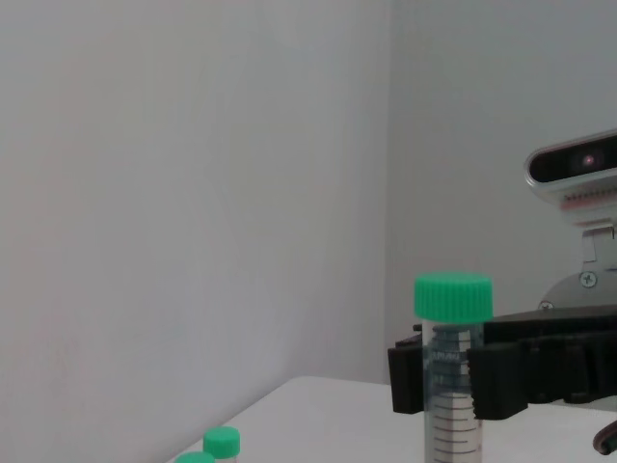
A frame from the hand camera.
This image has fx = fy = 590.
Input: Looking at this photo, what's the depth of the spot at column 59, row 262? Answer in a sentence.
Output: The z-distance from the camera to the spot at column 59, row 262 is 17.9 inches.
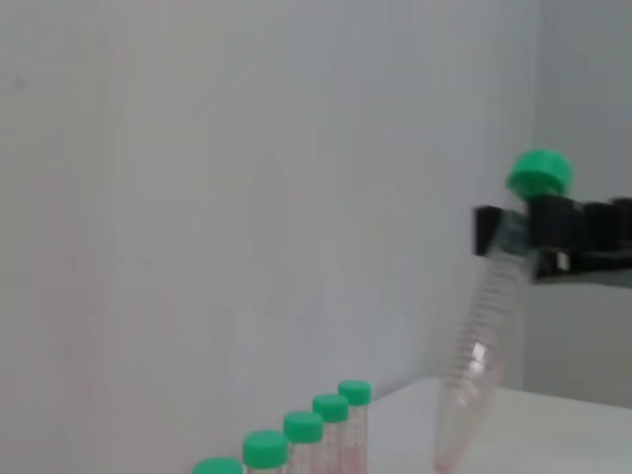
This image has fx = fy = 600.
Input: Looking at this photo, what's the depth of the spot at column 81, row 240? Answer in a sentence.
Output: The z-distance from the camera to the spot at column 81, row 240 is 16.7 inches.
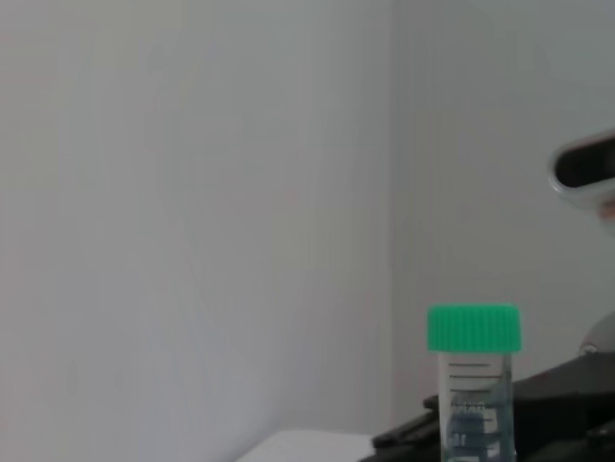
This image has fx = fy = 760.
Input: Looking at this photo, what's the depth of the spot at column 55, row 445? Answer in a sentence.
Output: The z-distance from the camera to the spot at column 55, row 445 is 20.0 inches.
